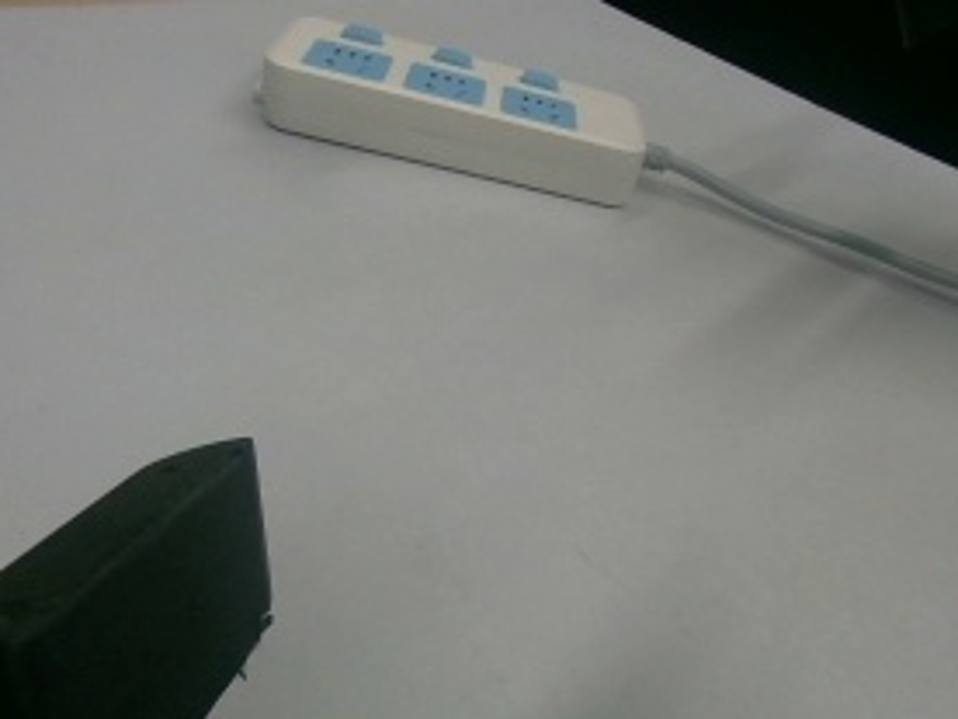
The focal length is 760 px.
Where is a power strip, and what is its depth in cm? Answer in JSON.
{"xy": [376, 92], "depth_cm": 30.9}
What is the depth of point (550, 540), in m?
0.199
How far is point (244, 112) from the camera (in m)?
0.323
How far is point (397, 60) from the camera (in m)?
0.335
